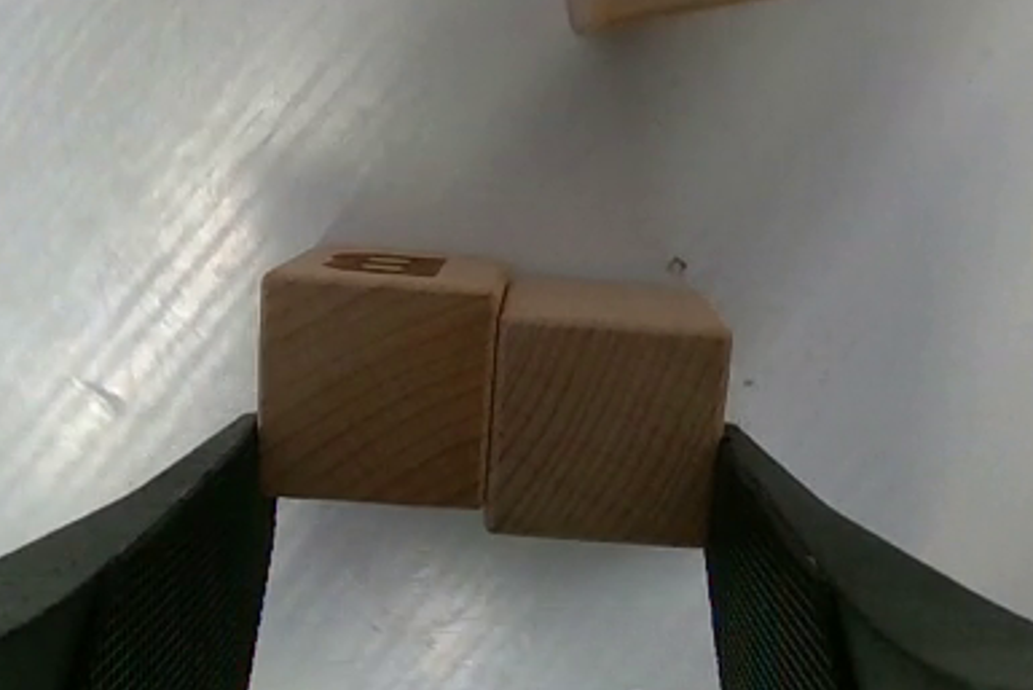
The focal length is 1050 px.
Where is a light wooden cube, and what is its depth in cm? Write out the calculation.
Pixel: (379, 339)
Edge pixels: (261, 369), (488, 383)
Size in pixels = √((488 - 261)² + (383 - 369)²) = 227 px
Real size ≈ 2.9 cm
Distance = focal length · real size / size in pixels = 1050 · 2.9 / 227 = 13.4 cm
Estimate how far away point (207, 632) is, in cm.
11.3
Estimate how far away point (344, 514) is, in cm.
17.0
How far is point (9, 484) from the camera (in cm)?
16.5
